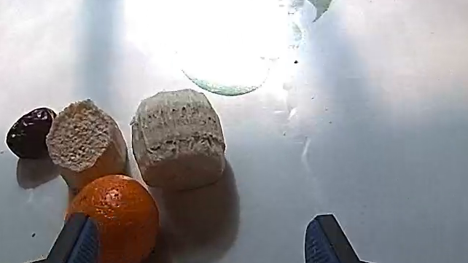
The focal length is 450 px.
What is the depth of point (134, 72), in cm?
21.8
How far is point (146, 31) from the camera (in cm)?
23.4
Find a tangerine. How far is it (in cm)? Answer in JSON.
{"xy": [123, 212], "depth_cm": 14.2}
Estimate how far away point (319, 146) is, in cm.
16.8
